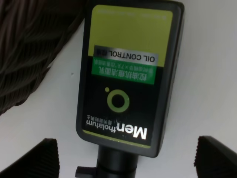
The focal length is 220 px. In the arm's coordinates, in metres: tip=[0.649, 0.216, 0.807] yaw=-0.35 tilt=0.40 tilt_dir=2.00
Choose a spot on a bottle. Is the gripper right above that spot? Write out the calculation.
Bottle: at (129, 74)
Spot straight below the gripper: (136, 130)
Error right in the picture ≈ -0.004 m
Error up in the picture ≈ 0.038 m
Picture right, in the arm's axes = (cos(yaw), sin(yaw)) = (cos(-0.35), sin(-0.35)) = (0.939, -0.343)
Picture up, in the arm's axes = (-sin(yaw), cos(yaw)) = (0.343, 0.939)
Move = error right * picture right + error up * picture up = -0.004 * (0.939, -0.343) + 0.038 * (0.343, 0.939) = (0.009, 0.037) m
Target = tip + move = (0.649, 0.216) + (0.009, 0.037) = (0.658, 0.253) m
Distance to move = sqrt(0.009^2 + 0.037^2) = 0.038 m
Lined up (within 0.02 m)? 0.038 >= 0.02, so no
